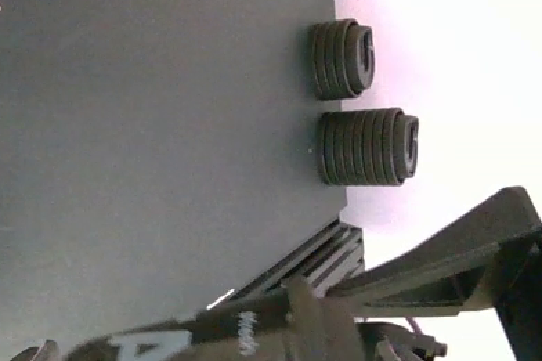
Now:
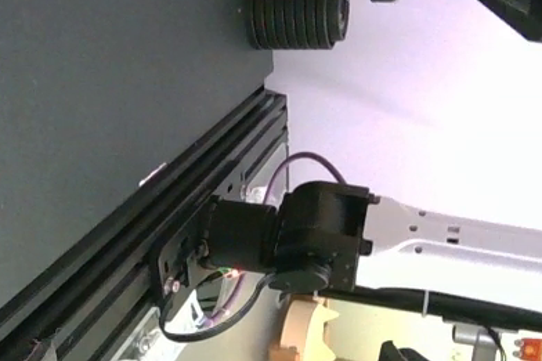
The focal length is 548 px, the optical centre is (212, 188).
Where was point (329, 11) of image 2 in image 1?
[396, 152]
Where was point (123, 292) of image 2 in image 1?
out of view
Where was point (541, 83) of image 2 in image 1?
out of view
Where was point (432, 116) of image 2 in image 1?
hidden
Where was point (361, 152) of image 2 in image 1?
hidden
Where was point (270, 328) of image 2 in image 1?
out of view
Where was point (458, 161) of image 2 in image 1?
out of view
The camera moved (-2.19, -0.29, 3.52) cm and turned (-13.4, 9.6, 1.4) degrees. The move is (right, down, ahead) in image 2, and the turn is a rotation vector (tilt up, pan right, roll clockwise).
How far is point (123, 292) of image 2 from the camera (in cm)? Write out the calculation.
In image 1: out of view, so can't triangulate
Depth by eye ≈ 39.0 cm
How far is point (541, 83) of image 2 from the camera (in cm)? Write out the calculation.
In image 1: out of view, so can't triangulate
Depth by eye ≈ 63.8 cm
